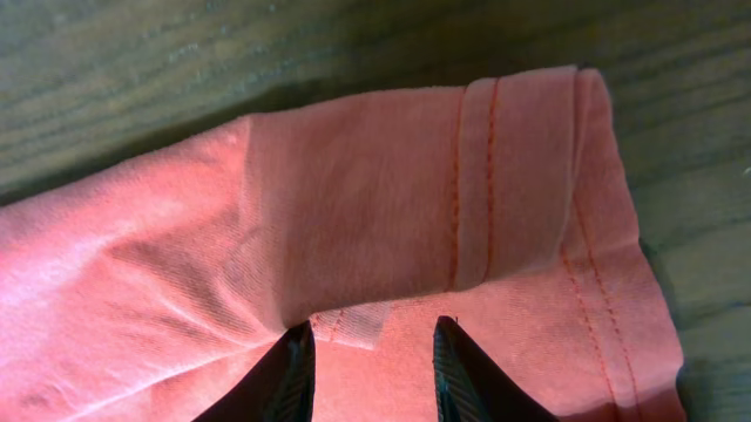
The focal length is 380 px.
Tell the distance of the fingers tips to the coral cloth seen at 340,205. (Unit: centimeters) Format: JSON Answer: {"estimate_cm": 3.7}
